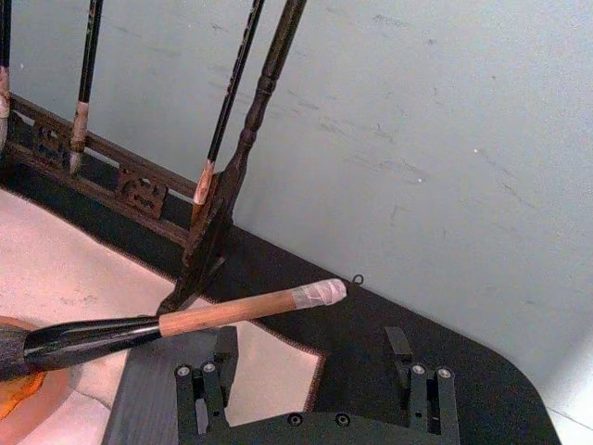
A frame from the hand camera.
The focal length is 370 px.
I need to know: is the point at (381, 254) over 24 inches from the camera?
nope
I need to know: is the point at (28, 153) over 20 inches from the camera?
nope
I need to know: is the point at (569, 44) over 6.2 inches from the camera?
yep
I need to know: is the point at (118, 262) over 8 inches from the camera?
yep
I need to know: is the point at (538, 290) over 7 inches from the camera?
yep
